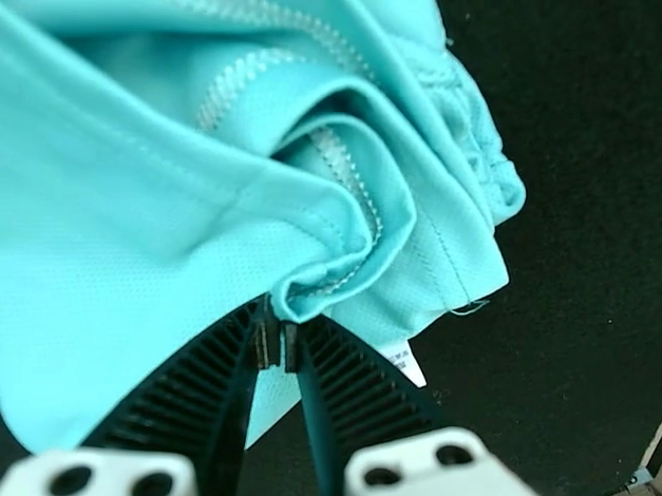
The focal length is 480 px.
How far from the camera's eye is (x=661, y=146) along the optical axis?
0.511ft

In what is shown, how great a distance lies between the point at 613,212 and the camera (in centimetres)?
17.0

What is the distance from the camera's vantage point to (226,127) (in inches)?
4.44

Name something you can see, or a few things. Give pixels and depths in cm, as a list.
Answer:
- teal shirt (154, 207): 12.6 cm

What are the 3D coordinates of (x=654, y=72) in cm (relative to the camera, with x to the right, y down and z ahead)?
(9.4, -5.1, 14.1)

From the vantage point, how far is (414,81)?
11.5 cm

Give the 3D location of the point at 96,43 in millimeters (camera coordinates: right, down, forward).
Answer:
(-55, -48, 111)

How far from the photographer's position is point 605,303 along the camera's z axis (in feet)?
0.643

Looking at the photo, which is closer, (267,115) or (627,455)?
(267,115)

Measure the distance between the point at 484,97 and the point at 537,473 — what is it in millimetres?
213

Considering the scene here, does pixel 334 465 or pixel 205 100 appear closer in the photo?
pixel 334 465

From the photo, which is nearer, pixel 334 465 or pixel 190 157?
pixel 334 465

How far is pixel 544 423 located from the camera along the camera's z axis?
0.781 feet

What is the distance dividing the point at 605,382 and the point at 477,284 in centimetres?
13.0

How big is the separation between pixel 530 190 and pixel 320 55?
3.44 inches

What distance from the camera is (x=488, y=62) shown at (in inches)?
5.36

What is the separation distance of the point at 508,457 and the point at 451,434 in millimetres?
197

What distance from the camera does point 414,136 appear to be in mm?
120
